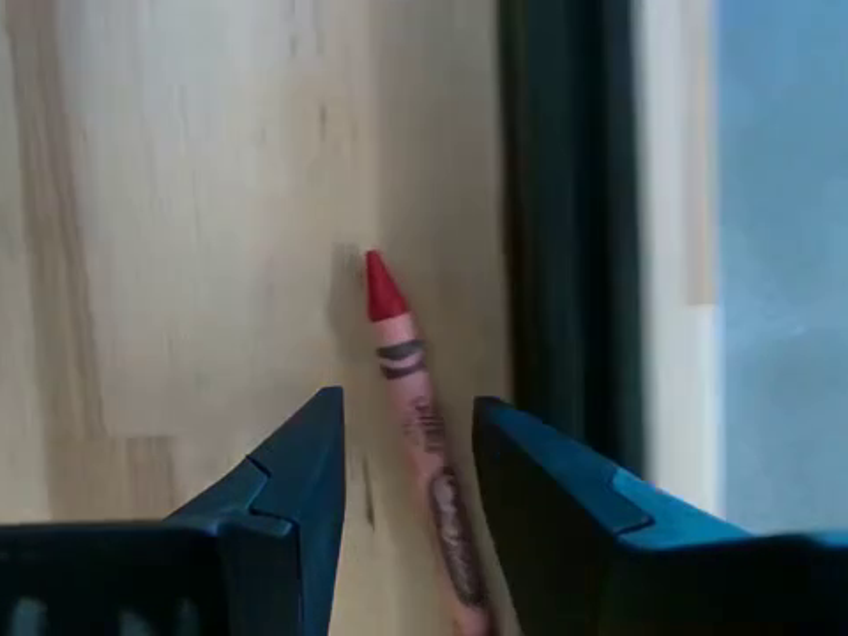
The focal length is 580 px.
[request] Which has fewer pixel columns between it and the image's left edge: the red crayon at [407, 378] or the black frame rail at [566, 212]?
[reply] The red crayon
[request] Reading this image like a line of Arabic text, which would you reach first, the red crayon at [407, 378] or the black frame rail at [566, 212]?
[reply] The black frame rail
